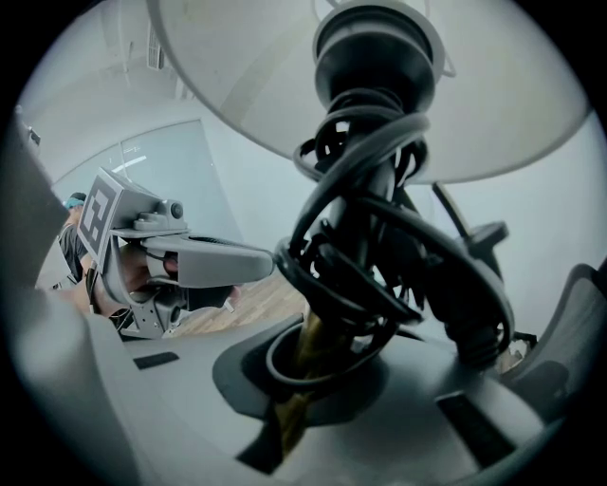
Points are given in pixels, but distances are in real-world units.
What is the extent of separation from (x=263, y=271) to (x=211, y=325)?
1858mm

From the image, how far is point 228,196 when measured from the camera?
6.193ft

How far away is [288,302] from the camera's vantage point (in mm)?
1472

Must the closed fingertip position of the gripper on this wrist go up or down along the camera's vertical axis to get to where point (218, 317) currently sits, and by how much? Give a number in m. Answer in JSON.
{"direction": "down", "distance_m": 0.852}

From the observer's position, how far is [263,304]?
1.520 meters

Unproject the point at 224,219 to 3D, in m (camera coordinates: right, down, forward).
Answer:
(-1.151, -0.310, 1.896)

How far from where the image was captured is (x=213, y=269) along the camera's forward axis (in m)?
0.093

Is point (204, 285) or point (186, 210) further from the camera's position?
point (186, 210)

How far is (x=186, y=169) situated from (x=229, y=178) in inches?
23.82

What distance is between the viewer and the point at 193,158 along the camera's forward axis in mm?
1497

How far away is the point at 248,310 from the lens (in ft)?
4.795

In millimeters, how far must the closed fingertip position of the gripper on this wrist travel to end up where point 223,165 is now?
2228

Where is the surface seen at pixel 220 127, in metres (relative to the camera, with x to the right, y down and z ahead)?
(-1.145, -1.554, 1.488)

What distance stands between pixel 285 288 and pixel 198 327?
1.192 metres

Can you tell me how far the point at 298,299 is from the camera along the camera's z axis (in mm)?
1487

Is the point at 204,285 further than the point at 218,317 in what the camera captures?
No

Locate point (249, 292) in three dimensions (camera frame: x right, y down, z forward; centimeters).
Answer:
(-70.7, 67.2, 174.0)

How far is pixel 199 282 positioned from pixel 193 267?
0.50 inches

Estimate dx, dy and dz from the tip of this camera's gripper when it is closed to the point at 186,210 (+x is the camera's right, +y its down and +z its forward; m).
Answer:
(-1.521, -0.455, 1.423)

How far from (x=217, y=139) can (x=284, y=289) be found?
2.222 metres

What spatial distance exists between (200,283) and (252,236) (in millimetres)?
1986

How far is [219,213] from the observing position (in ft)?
6.035

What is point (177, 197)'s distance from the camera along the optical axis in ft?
4.714
